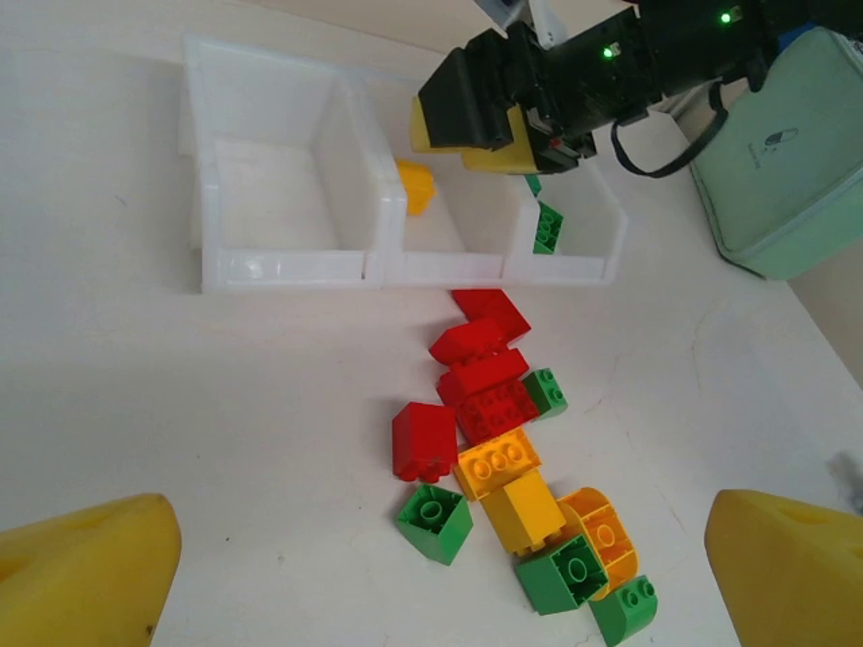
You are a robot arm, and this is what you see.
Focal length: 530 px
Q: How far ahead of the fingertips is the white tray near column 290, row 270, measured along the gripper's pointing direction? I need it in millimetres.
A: Approximately 255 mm.
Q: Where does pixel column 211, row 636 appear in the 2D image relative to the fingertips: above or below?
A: Pixel column 211, row 636 appears below the fingertips in the 2D image.
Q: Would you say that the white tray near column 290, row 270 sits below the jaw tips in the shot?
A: No.
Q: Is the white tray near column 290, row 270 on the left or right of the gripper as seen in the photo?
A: The answer is left.
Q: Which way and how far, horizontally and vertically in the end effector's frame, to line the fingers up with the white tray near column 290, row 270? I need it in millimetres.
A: Move 95 mm left and 46 mm down.
